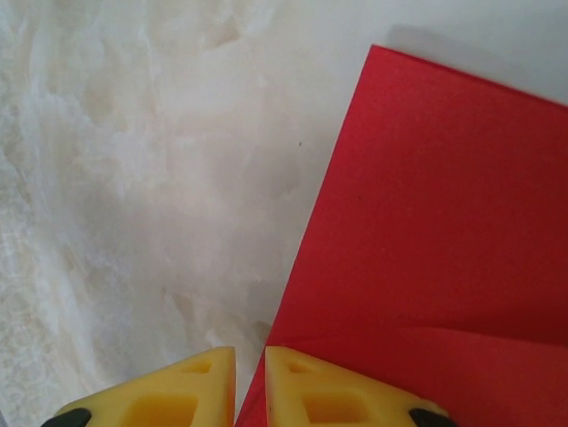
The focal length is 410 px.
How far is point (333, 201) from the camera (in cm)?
7.3
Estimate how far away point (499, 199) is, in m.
0.05
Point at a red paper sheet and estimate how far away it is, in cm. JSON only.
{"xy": [434, 284], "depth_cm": 6.2}
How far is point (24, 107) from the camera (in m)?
0.20
